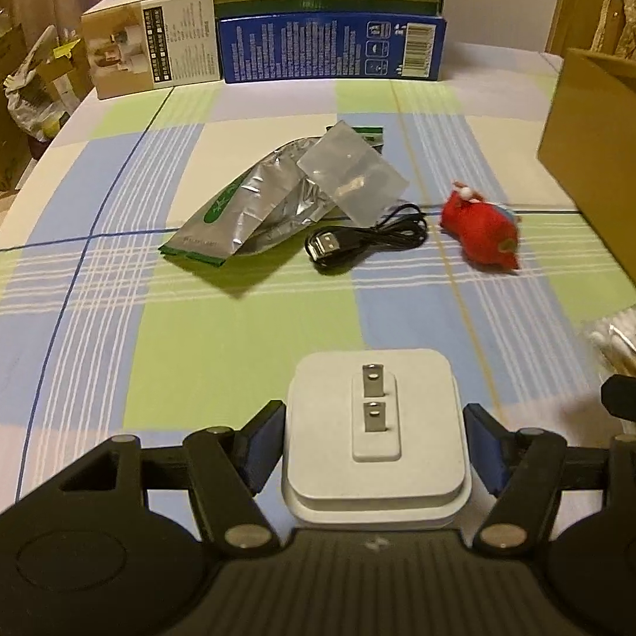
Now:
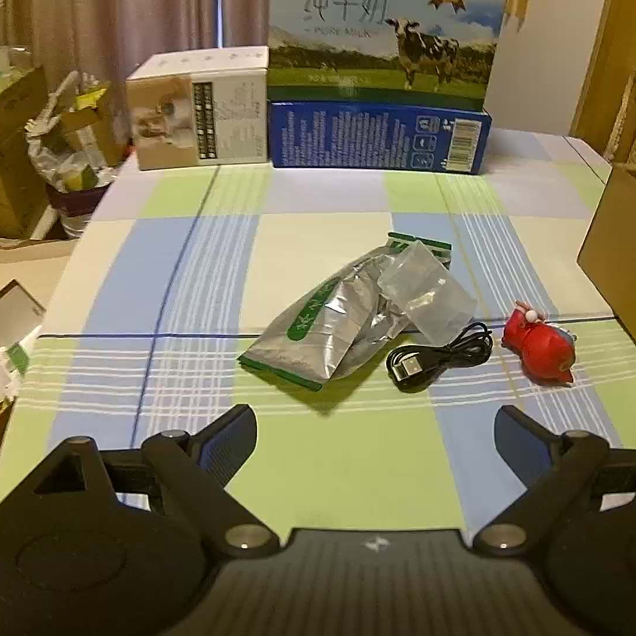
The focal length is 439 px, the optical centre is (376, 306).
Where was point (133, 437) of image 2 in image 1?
[55, 332]
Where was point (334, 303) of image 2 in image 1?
[250, 184]
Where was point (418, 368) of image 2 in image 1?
[335, 245]
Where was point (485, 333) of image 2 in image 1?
[419, 215]
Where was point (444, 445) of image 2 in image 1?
[361, 328]
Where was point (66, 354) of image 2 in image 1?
[10, 264]
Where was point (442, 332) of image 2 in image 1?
[368, 213]
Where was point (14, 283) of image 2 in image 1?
out of view
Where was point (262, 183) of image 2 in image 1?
[211, 97]
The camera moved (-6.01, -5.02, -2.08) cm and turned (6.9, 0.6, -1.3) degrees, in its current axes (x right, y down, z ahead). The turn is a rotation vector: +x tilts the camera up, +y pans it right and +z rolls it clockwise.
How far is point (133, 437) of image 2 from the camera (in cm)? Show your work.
Same point in image 1: (55, 332)
Lens distortion: too large to triangulate
Depth ≈ 26.5 cm
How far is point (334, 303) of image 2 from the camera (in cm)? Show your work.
Same point in image 1: (250, 184)
Lens distortion: too large to triangulate
Depth ≈ 32.3 cm
